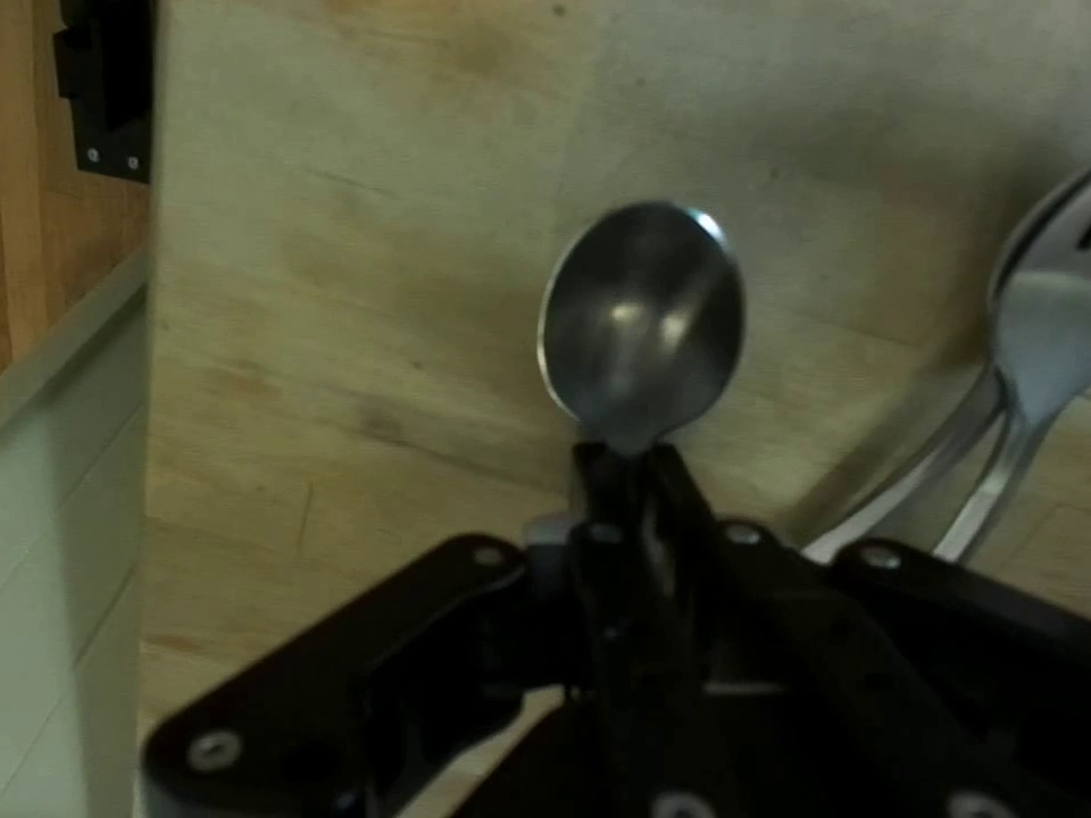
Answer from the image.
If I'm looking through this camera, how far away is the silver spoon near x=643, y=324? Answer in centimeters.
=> 14.9 cm
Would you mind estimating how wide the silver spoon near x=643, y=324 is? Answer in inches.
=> 1.5 in
